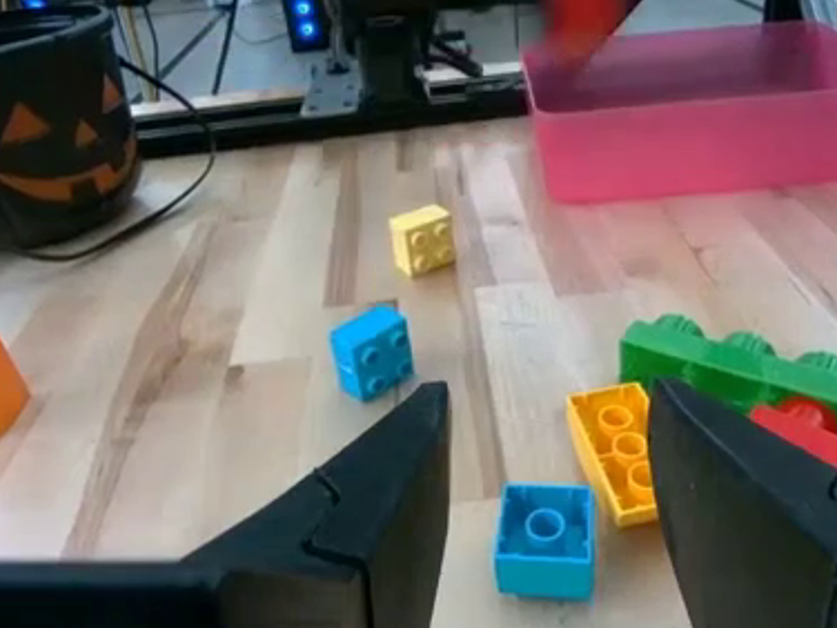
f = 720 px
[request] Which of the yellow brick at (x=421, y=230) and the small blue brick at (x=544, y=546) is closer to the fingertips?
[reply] small blue brick
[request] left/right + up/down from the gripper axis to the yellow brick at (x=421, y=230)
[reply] 0.051 m left; 0.059 m down
